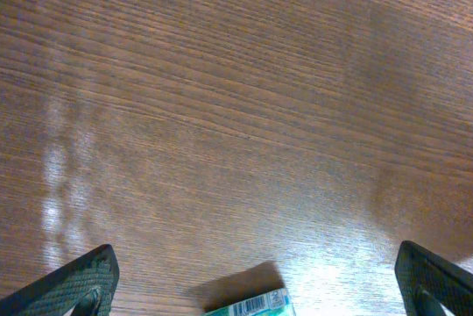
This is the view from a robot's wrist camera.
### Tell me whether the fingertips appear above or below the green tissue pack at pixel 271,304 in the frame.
Above.

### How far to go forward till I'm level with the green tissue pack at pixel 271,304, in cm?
7.6 cm.

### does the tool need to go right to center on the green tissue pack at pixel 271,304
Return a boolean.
True

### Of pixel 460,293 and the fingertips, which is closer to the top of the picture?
The fingertips.

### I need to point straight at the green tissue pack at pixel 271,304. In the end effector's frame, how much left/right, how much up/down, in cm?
Right by 1.0 cm, down by 12.5 cm.

